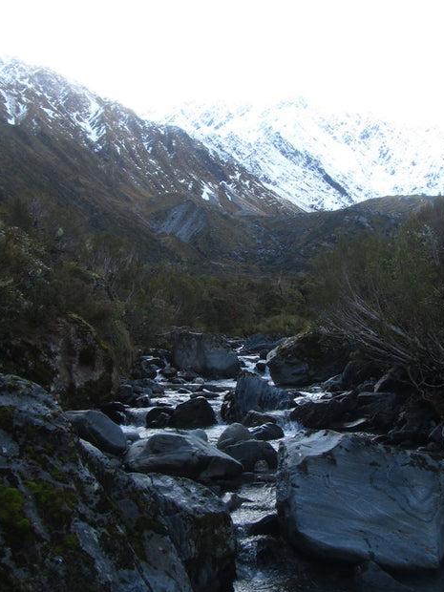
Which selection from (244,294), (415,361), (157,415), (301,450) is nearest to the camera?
(301,450)

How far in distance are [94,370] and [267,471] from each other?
9.78 meters

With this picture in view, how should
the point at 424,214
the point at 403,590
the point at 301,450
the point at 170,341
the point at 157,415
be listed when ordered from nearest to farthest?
the point at 403,590 < the point at 301,450 < the point at 157,415 < the point at 424,214 < the point at 170,341

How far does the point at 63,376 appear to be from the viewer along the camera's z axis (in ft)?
66.4

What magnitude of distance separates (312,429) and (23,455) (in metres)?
15.9

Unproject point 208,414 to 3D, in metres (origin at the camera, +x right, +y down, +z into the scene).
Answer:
(-0.48, 4.36, 22.32)

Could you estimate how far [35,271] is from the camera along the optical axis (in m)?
20.4

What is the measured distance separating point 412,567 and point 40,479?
627cm

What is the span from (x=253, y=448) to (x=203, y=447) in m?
1.82

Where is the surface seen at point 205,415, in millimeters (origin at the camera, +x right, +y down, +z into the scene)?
(-577, 4359, 22166)

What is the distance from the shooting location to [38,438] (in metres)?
6.11

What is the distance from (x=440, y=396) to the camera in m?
18.2

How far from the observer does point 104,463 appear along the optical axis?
706 centimetres

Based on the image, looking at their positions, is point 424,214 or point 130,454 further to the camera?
point 424,214

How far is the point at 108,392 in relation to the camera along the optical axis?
76.4ft

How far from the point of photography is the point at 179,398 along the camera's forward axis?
27.3 metres

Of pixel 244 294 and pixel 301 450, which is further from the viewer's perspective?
pixel 244 294

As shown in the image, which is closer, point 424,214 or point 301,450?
point 301,450

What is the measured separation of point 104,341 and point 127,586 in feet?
69.7

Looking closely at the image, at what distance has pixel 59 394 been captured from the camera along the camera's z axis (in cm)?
1963

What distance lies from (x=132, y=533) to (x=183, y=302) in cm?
4844

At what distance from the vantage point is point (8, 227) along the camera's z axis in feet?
85.3

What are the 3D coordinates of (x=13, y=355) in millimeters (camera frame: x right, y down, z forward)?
(-6107, 1747, 18009)
